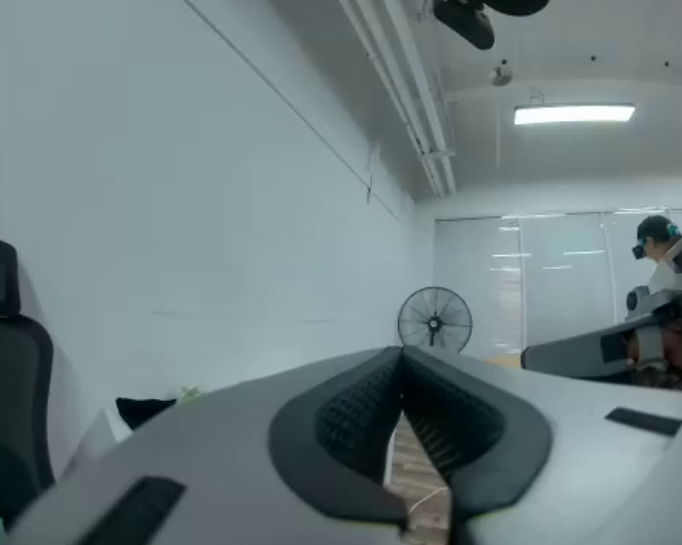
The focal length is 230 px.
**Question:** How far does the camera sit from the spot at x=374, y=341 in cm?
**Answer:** 205.6 cm

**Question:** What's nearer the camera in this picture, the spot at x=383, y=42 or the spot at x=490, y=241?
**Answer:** The spot at x=383, y=42

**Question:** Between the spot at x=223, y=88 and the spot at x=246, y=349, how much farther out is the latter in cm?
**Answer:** 32.0 cm

